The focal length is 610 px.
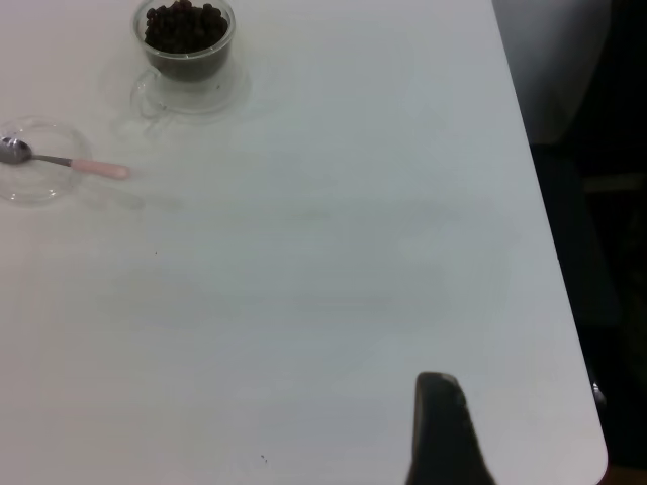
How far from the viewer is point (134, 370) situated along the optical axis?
1.474ft

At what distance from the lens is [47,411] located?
0.432m

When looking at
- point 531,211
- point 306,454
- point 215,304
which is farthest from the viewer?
point 531,211

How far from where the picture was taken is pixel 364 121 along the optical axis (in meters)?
0.570

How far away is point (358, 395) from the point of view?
448mm

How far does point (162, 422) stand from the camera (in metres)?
0.432

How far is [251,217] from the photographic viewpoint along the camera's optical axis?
1.690 feet

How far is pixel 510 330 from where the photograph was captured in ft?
1.569

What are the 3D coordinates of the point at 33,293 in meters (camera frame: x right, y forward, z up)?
(-0.217, 0.473, -0.034)

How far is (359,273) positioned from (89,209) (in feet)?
0.748

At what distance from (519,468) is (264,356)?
0.195 metres

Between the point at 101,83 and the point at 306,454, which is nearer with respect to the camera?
the point at 306,454

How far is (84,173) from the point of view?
0.526 m

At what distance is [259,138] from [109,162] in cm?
13.1

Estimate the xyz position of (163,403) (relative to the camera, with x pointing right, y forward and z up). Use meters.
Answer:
(-0.110, 0.438, -0.110)

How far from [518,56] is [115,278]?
647 millimetres

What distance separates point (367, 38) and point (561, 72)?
0.367m

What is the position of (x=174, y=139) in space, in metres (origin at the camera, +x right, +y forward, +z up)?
(-0.128, 0.548, 0.097)

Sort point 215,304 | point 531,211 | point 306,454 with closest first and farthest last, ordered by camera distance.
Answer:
point 306,454 < point 215,304 < point 531,211

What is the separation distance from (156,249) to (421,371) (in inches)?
9.03

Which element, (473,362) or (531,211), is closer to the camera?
(473,362)

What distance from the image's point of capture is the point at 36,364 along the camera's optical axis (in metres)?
0.448

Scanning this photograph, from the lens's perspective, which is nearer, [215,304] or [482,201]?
[215,304]
